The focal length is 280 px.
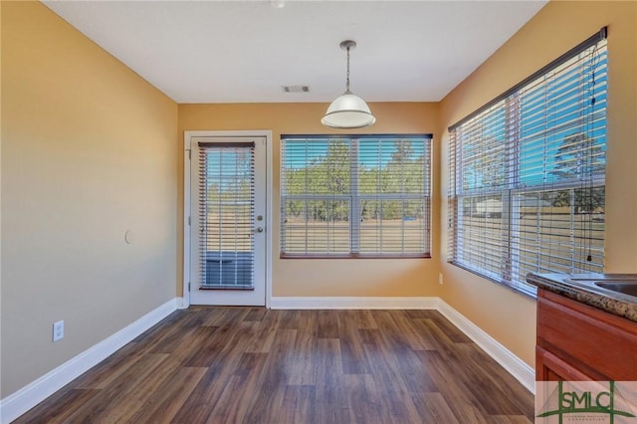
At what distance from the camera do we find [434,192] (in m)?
3.43

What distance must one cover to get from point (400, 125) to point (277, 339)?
2790mm

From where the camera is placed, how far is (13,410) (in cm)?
164

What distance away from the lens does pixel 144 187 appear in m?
2.86

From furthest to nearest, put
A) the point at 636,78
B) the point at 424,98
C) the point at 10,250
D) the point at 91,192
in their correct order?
the point at 424,98 → the point at 91,192 → the point at 10,250 → the point at 636,78

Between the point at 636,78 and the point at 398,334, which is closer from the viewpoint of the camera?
the point at 636,78

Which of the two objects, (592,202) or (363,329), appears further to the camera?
(363,329)

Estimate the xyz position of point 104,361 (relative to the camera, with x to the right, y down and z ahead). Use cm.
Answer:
(-175, 122, 227)

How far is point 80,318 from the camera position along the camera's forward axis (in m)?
2.10

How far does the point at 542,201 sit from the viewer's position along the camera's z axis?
187 centimetres

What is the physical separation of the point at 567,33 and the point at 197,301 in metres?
4.15

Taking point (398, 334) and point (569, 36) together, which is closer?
point (569, 36)

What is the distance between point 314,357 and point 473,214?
201 centimetres

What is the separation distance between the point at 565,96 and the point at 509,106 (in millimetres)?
534

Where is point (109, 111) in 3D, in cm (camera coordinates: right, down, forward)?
(-179, -86, 239)

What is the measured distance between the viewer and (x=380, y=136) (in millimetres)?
3432

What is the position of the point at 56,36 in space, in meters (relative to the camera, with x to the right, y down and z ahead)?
(-1.80, -1.21, 1.91)

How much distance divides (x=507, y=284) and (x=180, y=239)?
345 cm

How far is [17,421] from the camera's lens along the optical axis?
5.35ft

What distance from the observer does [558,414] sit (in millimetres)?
983

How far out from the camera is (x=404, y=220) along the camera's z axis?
3.47 m

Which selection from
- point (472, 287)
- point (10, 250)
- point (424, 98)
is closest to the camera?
point (10, 250)

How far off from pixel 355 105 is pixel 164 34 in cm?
154
